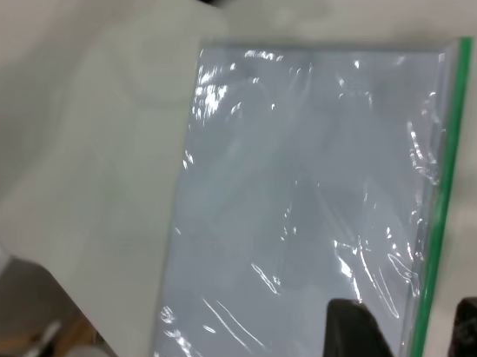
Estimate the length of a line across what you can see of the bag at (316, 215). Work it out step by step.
Actual span ≈ 22.6 cm
Edges: (175, 197), (428, 231)
Apparent span = √((428 - 175)² + (231 - 197)²) = 255 px
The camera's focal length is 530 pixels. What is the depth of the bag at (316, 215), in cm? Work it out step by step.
Distance = focal length · actual span / apparent span = 530 · 22.6 / 255 = 47.0 cm
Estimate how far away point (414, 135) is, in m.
0.431
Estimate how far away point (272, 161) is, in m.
0.478
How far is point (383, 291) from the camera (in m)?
0.437
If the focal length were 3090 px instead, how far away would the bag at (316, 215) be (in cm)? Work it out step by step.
Distance = focal length · actual span / apparent span = 3090 · 22.6 / 255 = 273.9 cm
